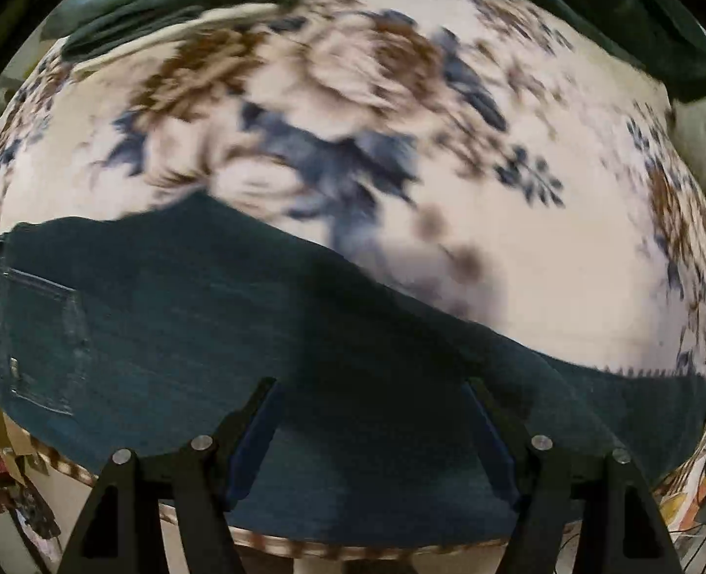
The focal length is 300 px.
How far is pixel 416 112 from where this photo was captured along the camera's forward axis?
226mm

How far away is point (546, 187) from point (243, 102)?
285mm

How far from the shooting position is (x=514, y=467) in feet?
0.199

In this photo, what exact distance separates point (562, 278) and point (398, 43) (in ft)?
0.947

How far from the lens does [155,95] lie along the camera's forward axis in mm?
209

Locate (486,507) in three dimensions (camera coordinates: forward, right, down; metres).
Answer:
(0.158, 0.095, 0.160)

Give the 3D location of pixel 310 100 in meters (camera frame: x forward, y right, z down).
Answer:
(0.221, -0.039, -0.162)

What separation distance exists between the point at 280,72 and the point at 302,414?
0.946 feet

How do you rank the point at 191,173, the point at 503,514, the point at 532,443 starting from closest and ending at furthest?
the point at 532,443 → the point at 503,514 → the point at 191,173

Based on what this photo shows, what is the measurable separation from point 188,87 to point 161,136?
62 millimetres

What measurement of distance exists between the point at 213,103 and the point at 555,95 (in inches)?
14.98

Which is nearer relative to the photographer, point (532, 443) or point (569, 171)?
point (532, 443)

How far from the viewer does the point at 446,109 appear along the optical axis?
0.750 feet

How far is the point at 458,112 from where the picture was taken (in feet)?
0.752

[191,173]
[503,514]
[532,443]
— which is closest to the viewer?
[532,443]

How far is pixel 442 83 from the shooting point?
9.22 inches

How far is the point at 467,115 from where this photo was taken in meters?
0.229

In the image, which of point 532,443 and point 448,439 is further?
point 448,439

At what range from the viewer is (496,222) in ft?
0.699

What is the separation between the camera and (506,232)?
0.212 m

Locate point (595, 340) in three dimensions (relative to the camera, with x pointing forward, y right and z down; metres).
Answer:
(0.199, 0.215, 0.045)

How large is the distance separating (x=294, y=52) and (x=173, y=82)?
129 mm

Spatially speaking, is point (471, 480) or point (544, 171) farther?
point (544, 171)
